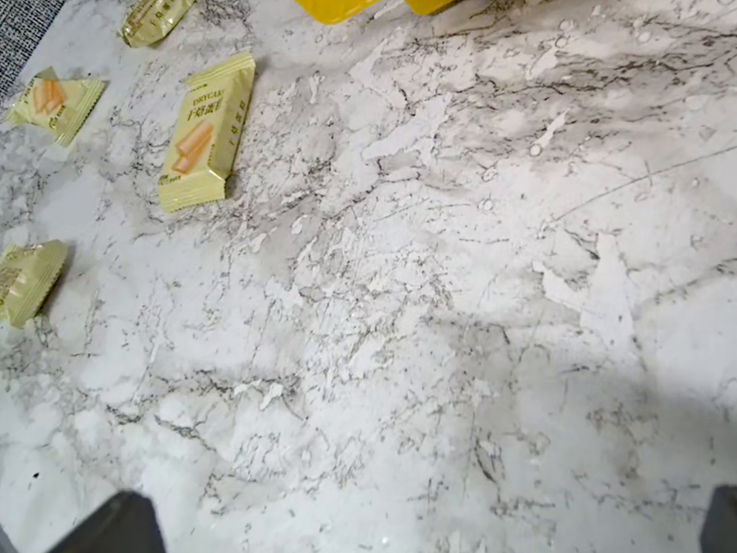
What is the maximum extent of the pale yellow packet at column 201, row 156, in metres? close to 0.088 metres
